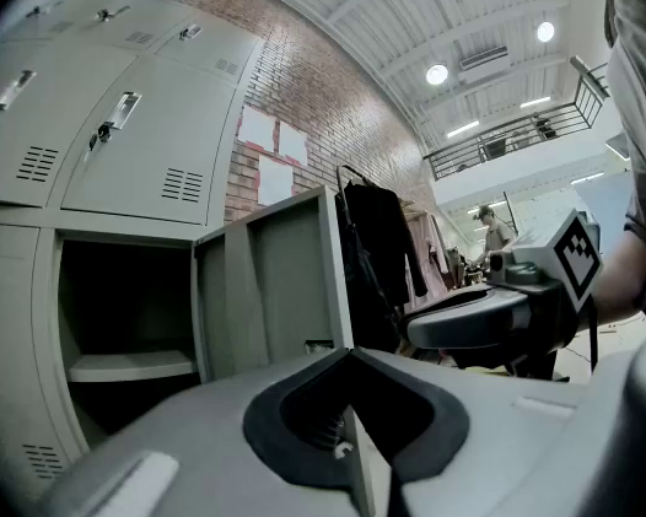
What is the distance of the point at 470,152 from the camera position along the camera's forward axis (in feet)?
9.427

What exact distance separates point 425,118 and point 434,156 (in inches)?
45.34

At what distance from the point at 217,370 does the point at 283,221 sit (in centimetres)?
25.4

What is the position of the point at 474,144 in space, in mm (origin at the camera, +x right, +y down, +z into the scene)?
(3078, -2401, 2741)

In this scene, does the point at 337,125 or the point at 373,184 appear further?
the point at 337,125

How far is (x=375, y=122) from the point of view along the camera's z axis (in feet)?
6.947

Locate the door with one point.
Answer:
(280,275)

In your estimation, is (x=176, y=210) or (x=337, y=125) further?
(x=337, y=125)

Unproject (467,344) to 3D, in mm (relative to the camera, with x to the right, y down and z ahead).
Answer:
(107, 66, 108)

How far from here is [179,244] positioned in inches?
11.35

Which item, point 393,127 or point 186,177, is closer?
point 186,177

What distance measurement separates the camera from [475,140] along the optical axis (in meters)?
2.852

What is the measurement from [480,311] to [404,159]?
318.2cm

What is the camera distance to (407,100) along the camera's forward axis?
332.2 cm

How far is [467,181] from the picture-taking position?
115.45 inches

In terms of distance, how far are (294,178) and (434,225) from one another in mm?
1054

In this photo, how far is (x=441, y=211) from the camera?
11.817 ft

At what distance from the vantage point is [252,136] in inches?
34.72
